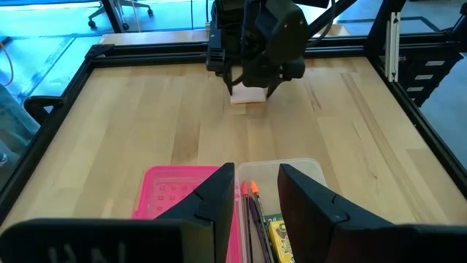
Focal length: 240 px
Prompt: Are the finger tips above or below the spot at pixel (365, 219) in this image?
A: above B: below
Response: A

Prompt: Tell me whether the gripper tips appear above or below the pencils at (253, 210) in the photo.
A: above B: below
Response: A

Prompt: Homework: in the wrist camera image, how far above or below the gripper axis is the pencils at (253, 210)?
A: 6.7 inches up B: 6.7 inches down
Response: B

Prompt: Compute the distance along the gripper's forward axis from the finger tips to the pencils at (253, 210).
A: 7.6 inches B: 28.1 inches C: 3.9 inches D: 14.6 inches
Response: A

